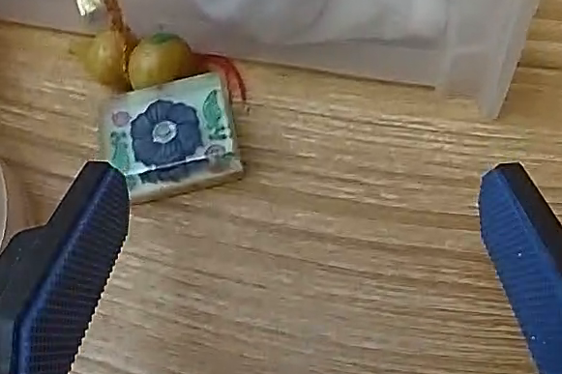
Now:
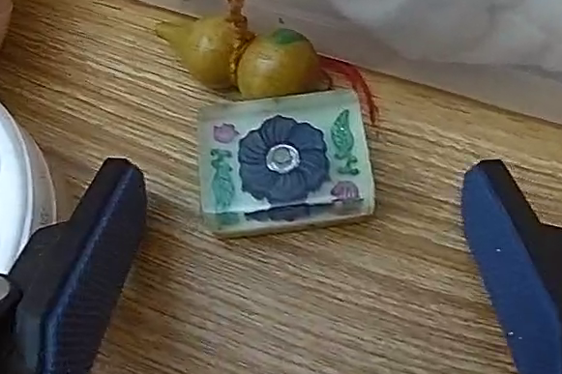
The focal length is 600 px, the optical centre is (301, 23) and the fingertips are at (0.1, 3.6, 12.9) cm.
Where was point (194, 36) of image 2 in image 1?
[94, 48]
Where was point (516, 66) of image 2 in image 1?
[358, 39]
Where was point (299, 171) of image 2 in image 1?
[177, 140]
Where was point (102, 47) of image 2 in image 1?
[31, 70]
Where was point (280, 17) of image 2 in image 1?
[160, 25]
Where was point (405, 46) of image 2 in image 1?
[261, 34]
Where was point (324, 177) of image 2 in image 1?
[197, 142]
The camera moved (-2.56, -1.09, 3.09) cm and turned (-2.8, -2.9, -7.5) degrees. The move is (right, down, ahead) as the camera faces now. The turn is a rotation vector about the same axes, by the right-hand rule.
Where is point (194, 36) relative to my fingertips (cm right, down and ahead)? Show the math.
In image 1: (94, 48)
Lens distortion: too large to triangulate
Depth by eye ≈ 13.5 cm
Right of the camera = (x - centre x) * depth / focal length = (194 - 301) * 13.5 / 600 = -2.4 cm
Down from the camera = (y - centre y) * depth / focal length = (36 - 23) * 13.5 / 600 = 0.3 cm
From the fingertips = (right, down, depth) - fingertips = (-2.4, 0.3, 13.5) - (0.1, 3.6, 12.9) = (-2.5, -3.3, 0.6) cm
Between the fingers? no
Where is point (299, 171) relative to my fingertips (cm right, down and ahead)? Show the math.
In image 1: (177, 140)
Lens distortion: small
With the camera's turn undone = (177, 140) rotated by (2.8, 2.9, 7.5) degrees = (197, 94)
Shift in x = 197 - 299 = -102 px
Pixels from centre = 197 - 301 = -104 px
Depth = (focal length * move right - pixels from centre * move ahead) / shift = (600 * (-2.56) - (-104) * 3.09) / (-102) = (-1536 - (-321.36)) / (-102) = -1214.64 / (-102) = 11.9 cm
Right of the camera = (x - centre x) * depth / focal length = (299 - 301) * 11.9 / 600 = 0.0 cm
Down from the camera = (y - centre y) * depth / focal length = (171 - 23) * 11.9 / 600 = 2.9 cm
From the fingertips = (right, down, depth) - fingertips = (0.0, 2.9, 11.9) - (0.1, 3.6, 12.9) = (-0.1, -0.7, -1.0) cm
Between the fingers? yes
